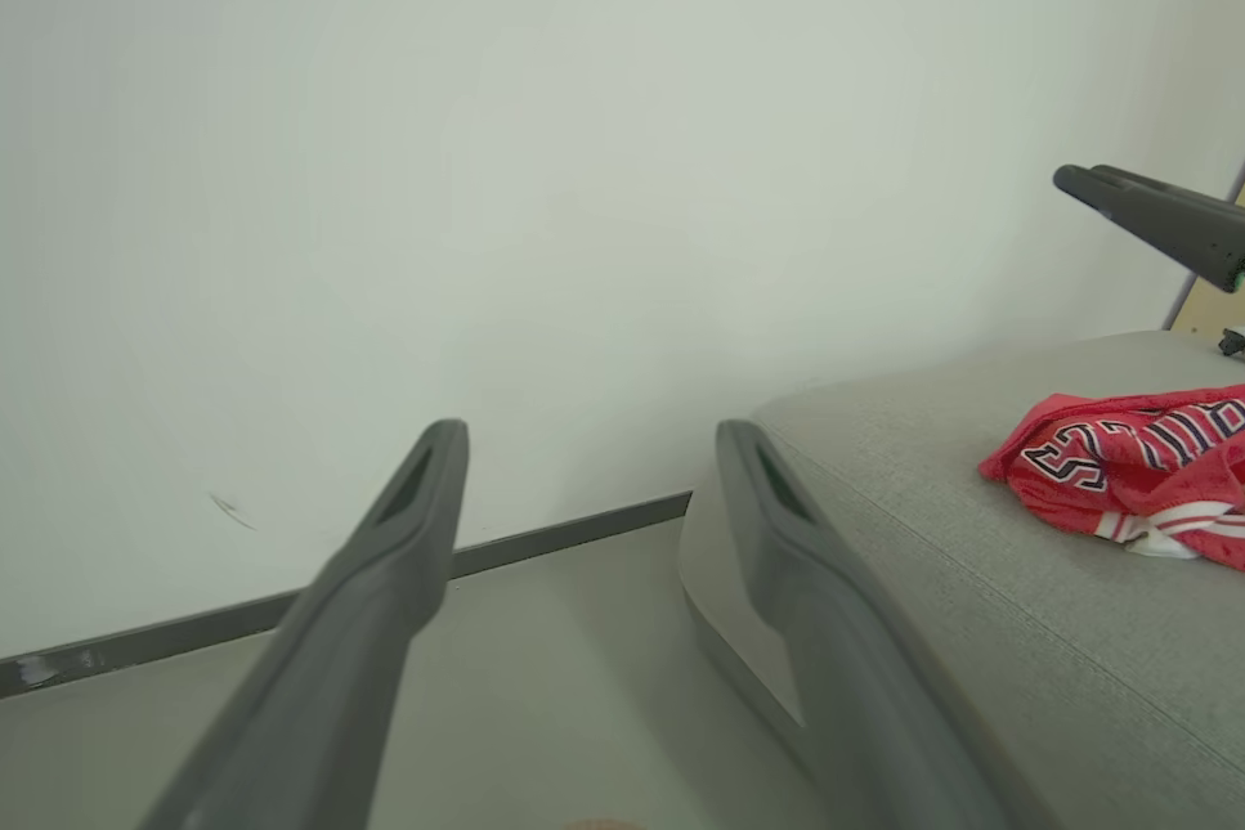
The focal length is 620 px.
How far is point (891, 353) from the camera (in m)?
1.088
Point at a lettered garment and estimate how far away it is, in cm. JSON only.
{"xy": [1172, 463], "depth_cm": 39.9}
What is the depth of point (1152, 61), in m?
1.081
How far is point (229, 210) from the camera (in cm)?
54.1
